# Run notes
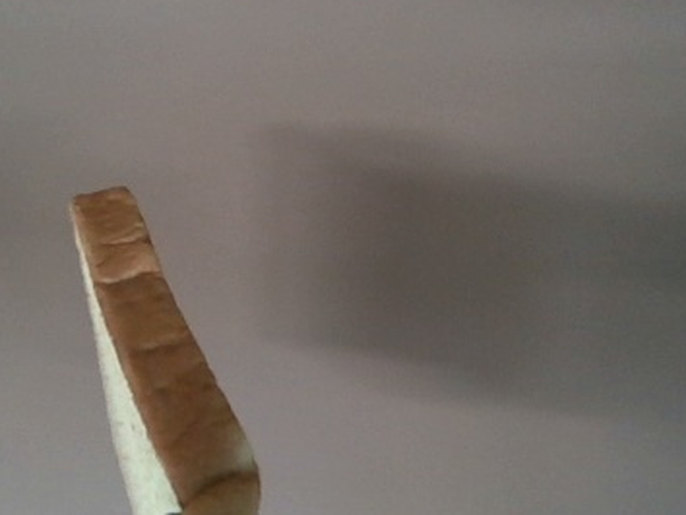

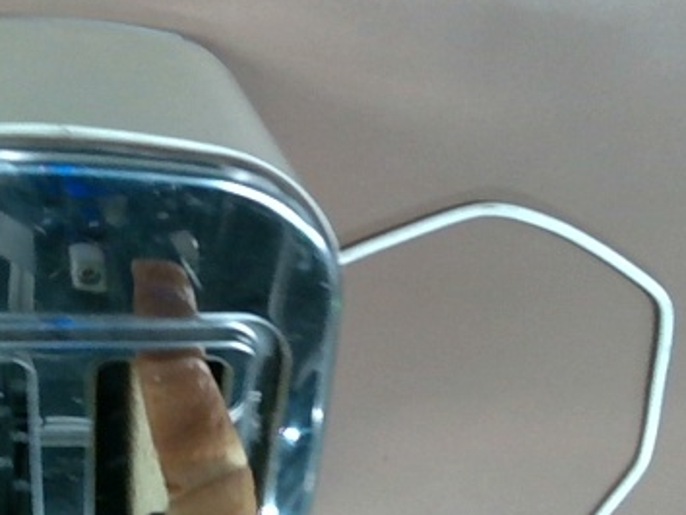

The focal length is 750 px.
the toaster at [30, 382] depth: 7.5 inches
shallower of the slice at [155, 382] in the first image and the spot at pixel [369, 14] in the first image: the slice at [155, 382] in the first image
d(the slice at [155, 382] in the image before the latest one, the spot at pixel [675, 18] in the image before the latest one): 9.8 inches
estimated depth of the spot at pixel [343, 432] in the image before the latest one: 16.5 inches
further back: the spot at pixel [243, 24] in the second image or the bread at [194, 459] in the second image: the spot at pixel [243, 24] in the second image
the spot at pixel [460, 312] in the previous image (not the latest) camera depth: 14.6 inches
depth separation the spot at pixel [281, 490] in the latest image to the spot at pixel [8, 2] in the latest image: 3.0 inches
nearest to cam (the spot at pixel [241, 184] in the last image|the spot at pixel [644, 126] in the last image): the spot at pixel [241, 184] in the last image
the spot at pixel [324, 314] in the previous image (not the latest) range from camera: 15.0 inches
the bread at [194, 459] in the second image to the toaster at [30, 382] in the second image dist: 3.0 inches
